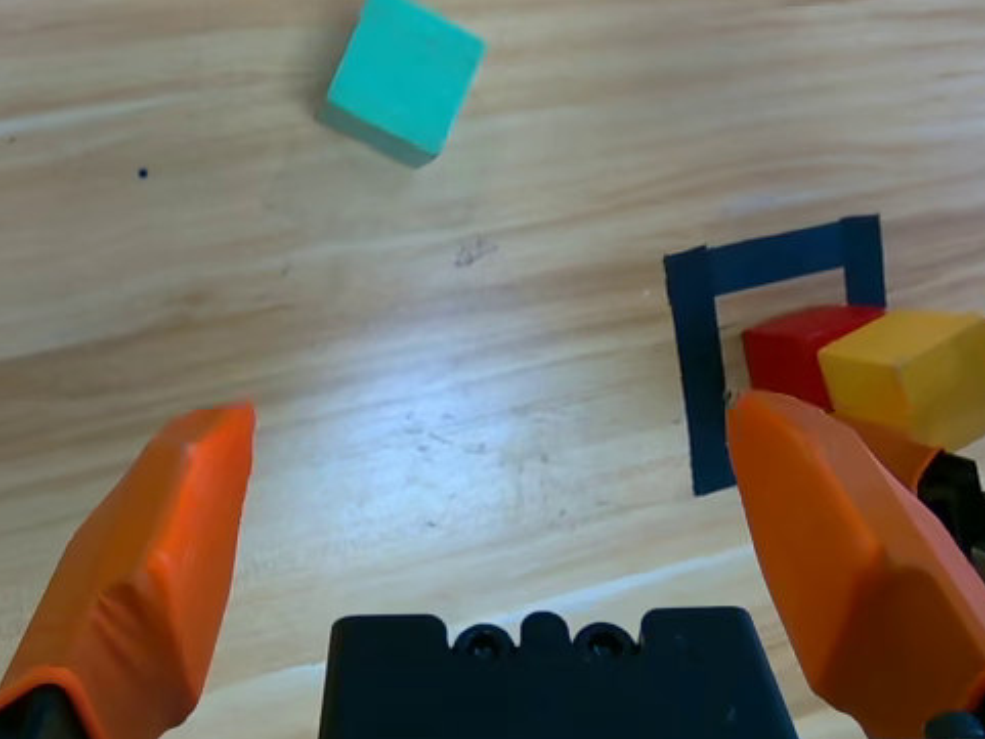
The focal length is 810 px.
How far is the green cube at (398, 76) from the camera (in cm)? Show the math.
Actual size ≈ 4.0 cm
Endpoints: (345, 51), (461, 106)
Size in pixels = √((461 − 345)² + (106 − 51)²) = 128 px
Depth = focal length × actual size ÷ size in pixels = 810 × 4.0 ÷ 128 = 25.3 cm
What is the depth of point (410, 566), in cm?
31.9
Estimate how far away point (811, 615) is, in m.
0.11
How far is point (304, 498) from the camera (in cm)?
30.6
